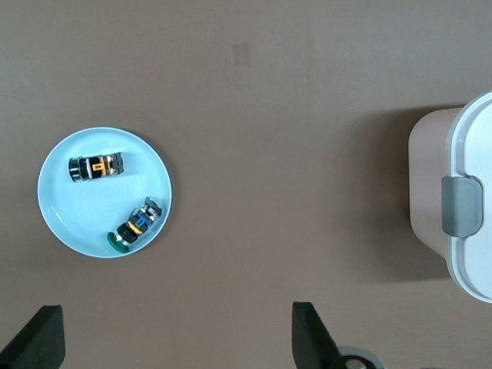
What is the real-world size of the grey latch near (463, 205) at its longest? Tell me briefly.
Physically, the grey latch near (463, 205) is about 6.6 cm in length.
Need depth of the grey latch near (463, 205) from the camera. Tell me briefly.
In this image, the depth of the grey latch near (463, 205) is roughly 40.1 cm.
